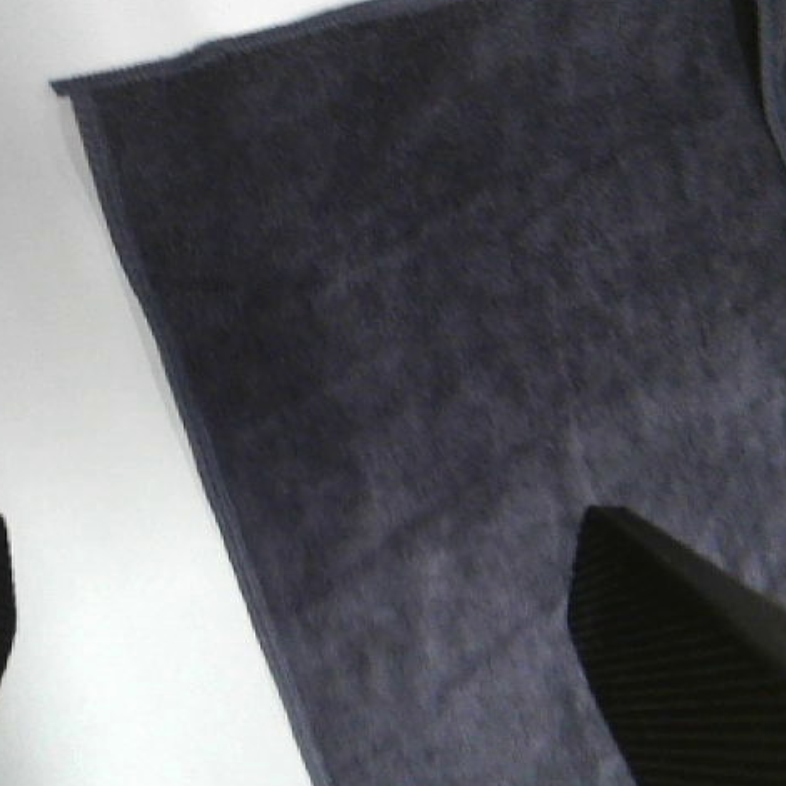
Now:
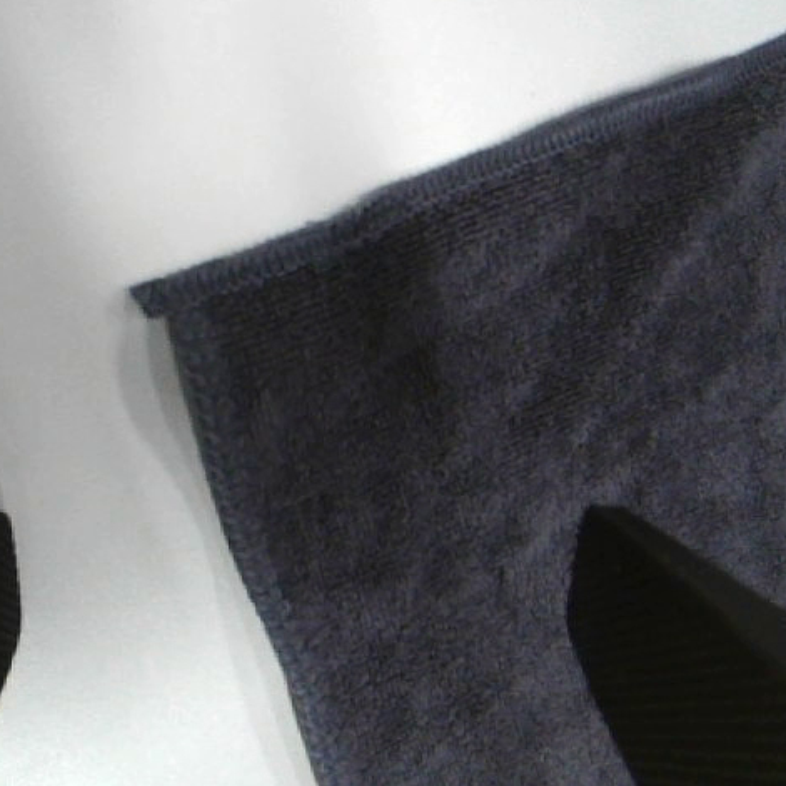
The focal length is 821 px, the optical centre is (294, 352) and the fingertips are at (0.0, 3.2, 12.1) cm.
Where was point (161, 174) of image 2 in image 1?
[67, 18]
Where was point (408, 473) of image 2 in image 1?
[235, 224]
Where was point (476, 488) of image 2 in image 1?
[286, 242]
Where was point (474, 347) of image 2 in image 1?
[279, 149]
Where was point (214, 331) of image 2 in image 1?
[99, 109]
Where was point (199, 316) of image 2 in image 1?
[89, 98]
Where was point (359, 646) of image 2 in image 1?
[206, 330]
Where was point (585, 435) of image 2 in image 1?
[366, 220]
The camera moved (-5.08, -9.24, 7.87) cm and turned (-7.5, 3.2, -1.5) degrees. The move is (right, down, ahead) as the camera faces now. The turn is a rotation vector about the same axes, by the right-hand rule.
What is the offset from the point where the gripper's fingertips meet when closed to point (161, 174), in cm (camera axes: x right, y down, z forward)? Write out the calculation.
Match in image 1: (67, 18)
Lens distortion: small
Without the rotation = (67, 18) rotated by (7.5, -3.2, 1.5) degrees = (11, -130)
Disparity in y = -130 - 174 = -304 px
Pixels from centre = -130 - 352 = -482 px
Depth = (focal length * move down - pixels from centre * move ahead) / disparity = (821 * (-9.24) - (-482) * 7.87) / (-304) = (-7586.04 - (-3793.34)) / (-304) = -3792.7 / (-304) = 12.5 cm
Right of the camera = (x - centre x) * depth / focal length = (161 - 294) * 12.5 / 821 = -2.0 cm
Down from the camera = (y - centre y) * depth / focal length = (174 - 352) * 12.5 / 821 = -2.7 cm
Offset = (right, down, depth) - fingertips = (-2.0, -2.7, 12.5) - (0.0, 3.2, 12.1) = (-2.0, -5.9, 0.4) cm
Between the fingers? no
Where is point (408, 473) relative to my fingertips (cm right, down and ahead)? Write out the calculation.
Match in image 1: (235, 224)
Lens distortion: small
Without the rotation = (235, 224) rotated by (7.5, -3.2, 1.5) degrees = (191, 108)
Disparity in y = 108 - 473 = -365 px
Pixels from centre = 108 - 352 = -244 px
Depth = (focal length * move down - pixels from centre * move ahead) / disparity = (821 * (-9.24) - (-244) * 7.87) / (-365) = (-7586.04 - (-1920.28)) / (-365) = -5665.76 / (-365) = 15.5 cm
Right of the camera = (x - centre x) * depth / focal length = (408 - 294) * 15.5 / 821 = 2.2 cm
Down from the camera = (y - centre y) * depth / focal length = (473 - 352) * 15.5 / 821 = 2.3 cm
Offset = (right, down, depth) - fingertips = (2.2, 2.3, 15.5) - (0.0, 3.2, 12.1) = (2.2, -0.9, 3.4) cm
Between the fingers? no
